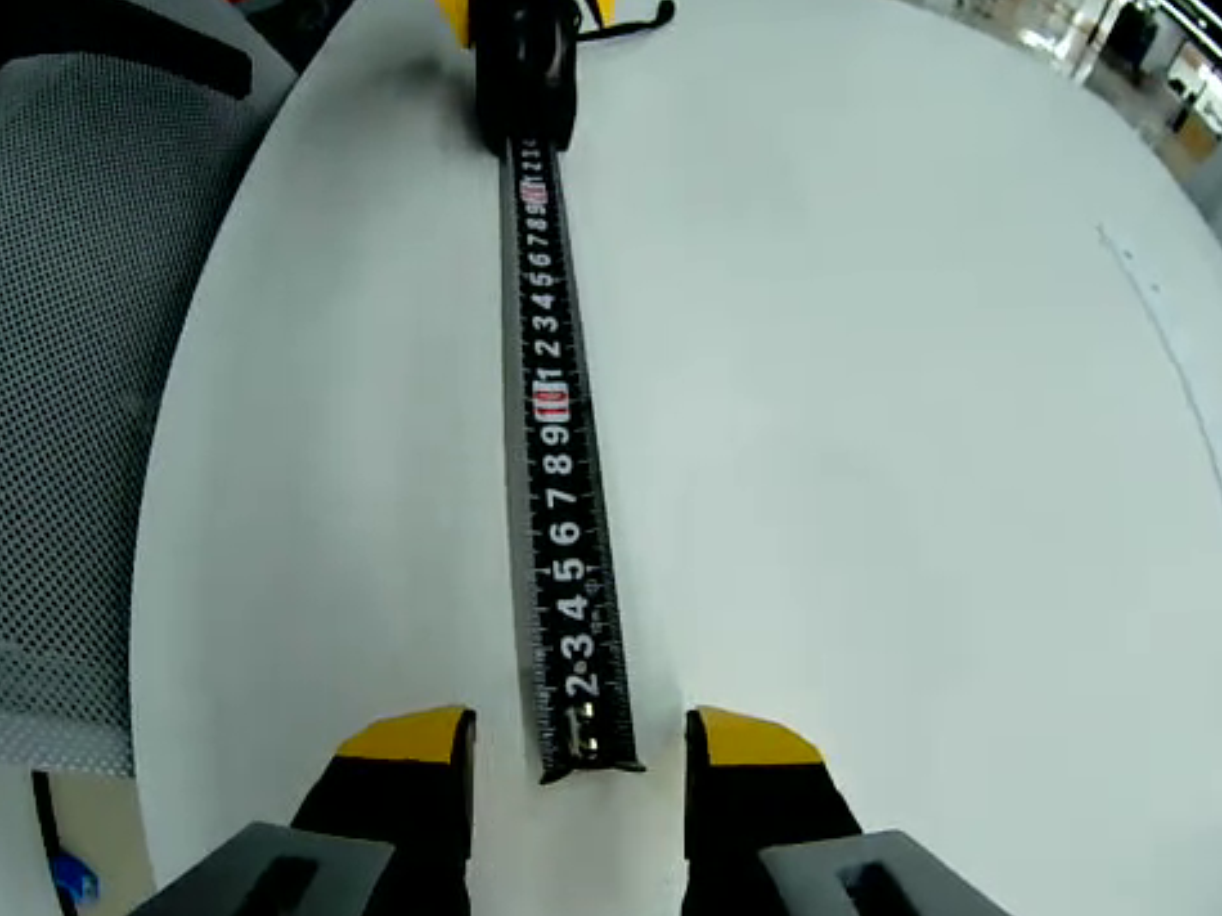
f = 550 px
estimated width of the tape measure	0.026m
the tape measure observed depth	0.150m
